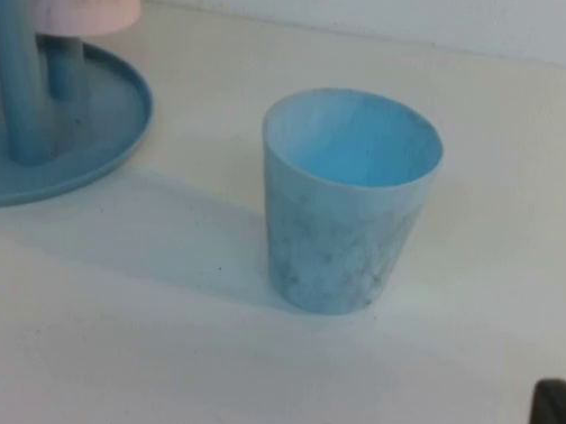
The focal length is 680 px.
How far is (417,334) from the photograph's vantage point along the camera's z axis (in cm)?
32.3

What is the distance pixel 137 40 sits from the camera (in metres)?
0.529

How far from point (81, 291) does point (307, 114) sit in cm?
13.5

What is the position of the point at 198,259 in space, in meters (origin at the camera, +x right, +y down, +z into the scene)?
(-0.044, 0.025, 0.351)

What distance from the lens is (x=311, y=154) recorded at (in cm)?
32.9

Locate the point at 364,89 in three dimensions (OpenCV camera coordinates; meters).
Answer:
(0.060, -0.091, 0.509)

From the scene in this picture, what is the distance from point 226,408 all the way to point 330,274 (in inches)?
2.96

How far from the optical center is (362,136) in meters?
0.329

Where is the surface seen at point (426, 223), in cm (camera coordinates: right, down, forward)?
(8.3, 0.7, 39.0)

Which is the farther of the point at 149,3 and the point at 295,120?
the point at 149,3

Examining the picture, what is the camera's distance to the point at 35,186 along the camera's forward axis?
37.9cm

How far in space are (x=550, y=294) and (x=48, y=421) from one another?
0.251 meters

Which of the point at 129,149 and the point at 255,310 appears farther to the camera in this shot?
the point at 129,149

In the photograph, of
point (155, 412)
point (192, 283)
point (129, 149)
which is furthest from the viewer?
point (129, 149)

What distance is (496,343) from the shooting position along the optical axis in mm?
324

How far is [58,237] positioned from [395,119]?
179 mm

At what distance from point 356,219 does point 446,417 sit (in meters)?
0.095

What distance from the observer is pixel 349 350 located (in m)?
0.312

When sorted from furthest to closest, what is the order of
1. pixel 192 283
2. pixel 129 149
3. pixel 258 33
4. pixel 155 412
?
pixel 258 33 → pixel 129 149 → pixel 192 283 → pixel 155 412

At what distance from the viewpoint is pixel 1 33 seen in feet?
1.164

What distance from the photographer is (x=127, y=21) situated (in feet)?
1.334

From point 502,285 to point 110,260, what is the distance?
20.3 centimetres

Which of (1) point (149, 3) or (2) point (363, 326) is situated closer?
(2) point (363, 326)
